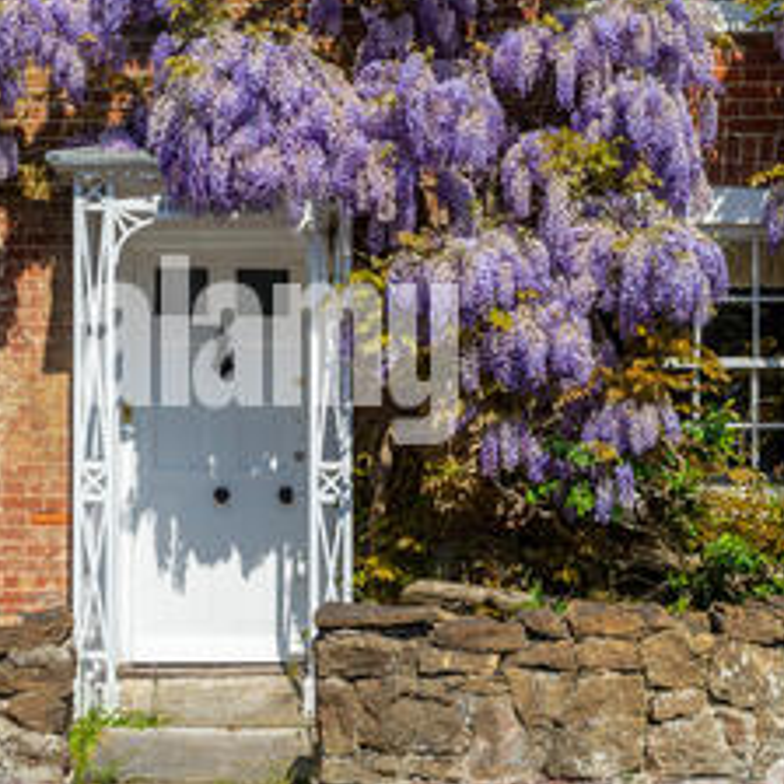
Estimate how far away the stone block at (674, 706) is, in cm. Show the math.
Edges: (649, 710), (706, 700)
True size ≈ 23.4 cm
Size in the image = √((706 - 649)² + (710 - 700)²) = 58 px
Focal length ≈ 1340 px
Depth = focal length · true size / size in the image = 1340 · 23.4 / 58 = 540.6 cm
